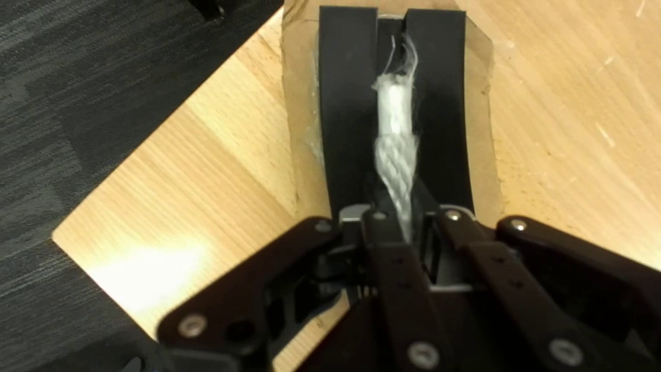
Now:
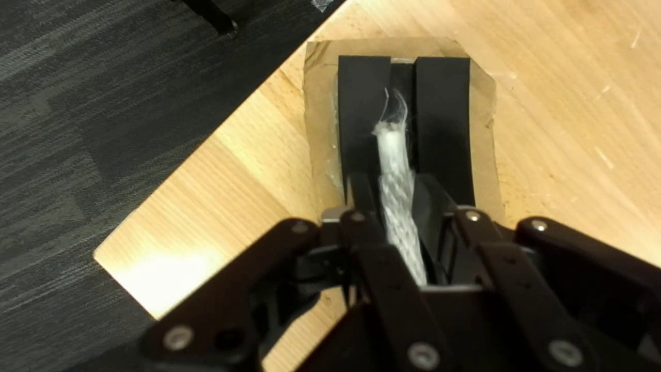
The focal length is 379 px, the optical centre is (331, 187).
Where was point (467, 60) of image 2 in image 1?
[461, 14]
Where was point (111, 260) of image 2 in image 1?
[72, 242]
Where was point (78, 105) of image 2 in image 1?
[58, 90]
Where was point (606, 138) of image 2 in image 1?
[608, 114]
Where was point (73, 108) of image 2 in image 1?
[51, 94]
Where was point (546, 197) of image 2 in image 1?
[543, 177]
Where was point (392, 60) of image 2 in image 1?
[380, 15]
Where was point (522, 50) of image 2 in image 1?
[520, 17]
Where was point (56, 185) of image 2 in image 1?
[33, 174]
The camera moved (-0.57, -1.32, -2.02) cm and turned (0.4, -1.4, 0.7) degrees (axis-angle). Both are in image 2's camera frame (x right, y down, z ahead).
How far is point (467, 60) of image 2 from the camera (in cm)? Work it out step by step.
Match in image 1: (461, 14)
Lens distortion: small
With the camera's turn undone = (461, 14) rotated by (-0.4, 1.4, -0.7) degrees = (469, 14)
Shift in y = 14 − 60 = -46 px
Pixels from centre = 14 − 187 = -173 px
Depth = (focal length × move down − pixels from centre × move ahead) / shift = (379 × (-1.32) − (-173) × (-2.02)) / (-46) = (-500.28 − 349.46) / (-46) = -849.74 / (-46) = 18.5 cm
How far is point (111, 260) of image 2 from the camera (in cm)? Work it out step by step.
Match in image 1: (72, 242)
Lens distortion: small
With the camera's turn undone = (72, 242) rotated by (-0.4, 1.4, -0.7) degrees = (86, 247)
Shift in x = 86 − 111 = -25 px
Pixels from centre = 86 − 331 = -245 px
Depth = (focal length × move right − pixels from centre × move ahead) / shift = (379 × (-0.57) − (-245) × (-2.02)) / (-25) = (-216.03 − 494.9) / (-25) = -710.93 / (-25) = 28.4 cm
